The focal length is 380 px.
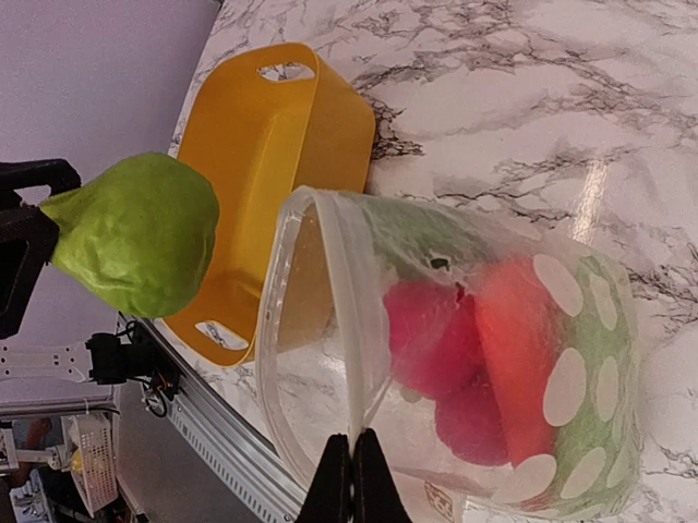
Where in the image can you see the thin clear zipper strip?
[348,316]

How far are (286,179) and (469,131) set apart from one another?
23.0cm

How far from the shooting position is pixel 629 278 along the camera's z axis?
0.23 metres

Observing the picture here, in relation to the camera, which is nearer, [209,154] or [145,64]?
[209,154]

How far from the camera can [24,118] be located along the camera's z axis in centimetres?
49.1

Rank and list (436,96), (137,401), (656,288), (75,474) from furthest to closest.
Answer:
(75,474)
(137,401)
(436,96)
(656,288)

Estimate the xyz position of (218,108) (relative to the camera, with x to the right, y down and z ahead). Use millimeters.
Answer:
(-150, -186, 424)

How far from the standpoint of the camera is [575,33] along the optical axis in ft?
0.85

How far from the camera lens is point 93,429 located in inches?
29.31

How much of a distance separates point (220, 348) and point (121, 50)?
0.65 meters

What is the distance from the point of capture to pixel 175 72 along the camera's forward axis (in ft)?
2.30

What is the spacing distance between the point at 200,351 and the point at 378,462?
1.035 feet

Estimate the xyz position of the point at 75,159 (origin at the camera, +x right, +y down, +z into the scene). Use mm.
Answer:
(-518, -194, 597)

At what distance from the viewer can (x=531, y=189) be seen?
0.938 feet

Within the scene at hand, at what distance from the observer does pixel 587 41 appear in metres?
0.25

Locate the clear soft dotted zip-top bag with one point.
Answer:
[565,384]

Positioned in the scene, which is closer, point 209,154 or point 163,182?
point 163,182

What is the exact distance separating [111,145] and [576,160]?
77.9 cm

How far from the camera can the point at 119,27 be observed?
57.3cm
